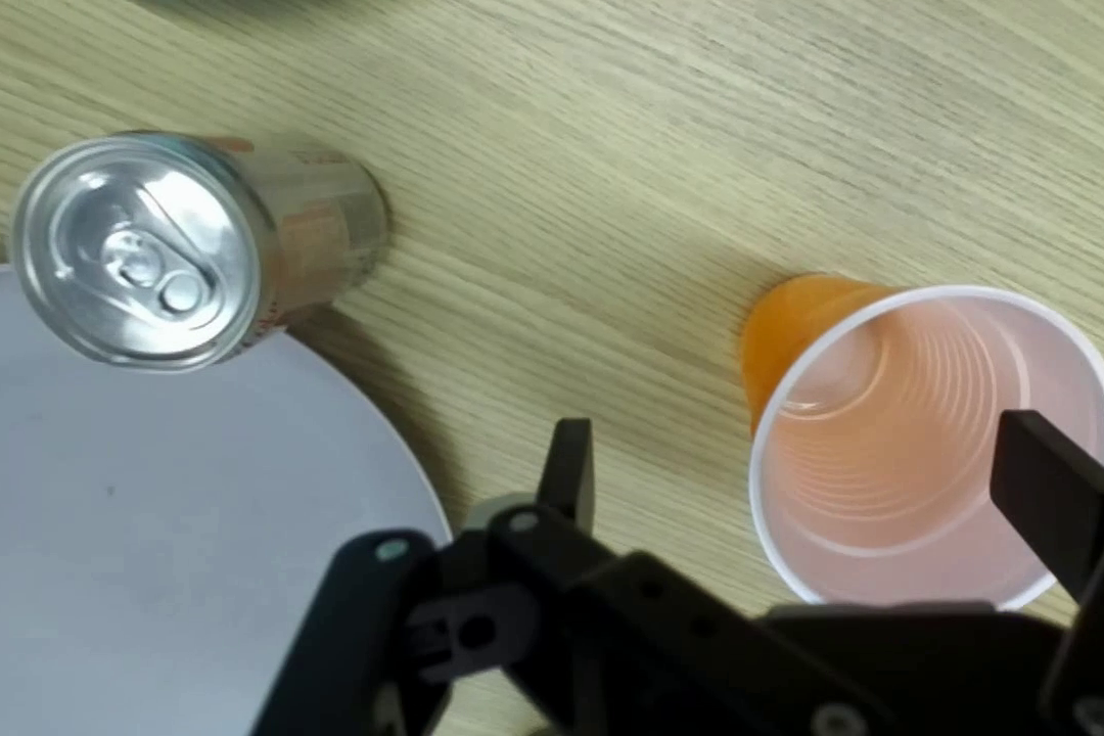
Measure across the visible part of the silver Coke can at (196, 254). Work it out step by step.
True span ≈ 5.4 cm
Edges: (191, 368), (203, 137)
Span in pixels = sqrt((203 - 191)^2 + (368 - 137)^2) = 231 px
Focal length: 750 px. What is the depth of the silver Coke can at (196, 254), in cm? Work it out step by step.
Distance = focal length * true span / span in pixels = 750 * 5.4 / 231 = 17.5 cm
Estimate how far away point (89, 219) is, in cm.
16.6
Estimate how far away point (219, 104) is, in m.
0.257
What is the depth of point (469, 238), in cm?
27.5
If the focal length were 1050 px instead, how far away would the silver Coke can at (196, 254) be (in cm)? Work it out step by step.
Distance = focal length * true span / span in pixels = 1050 * 5.4 / 231 = 24.5 cm
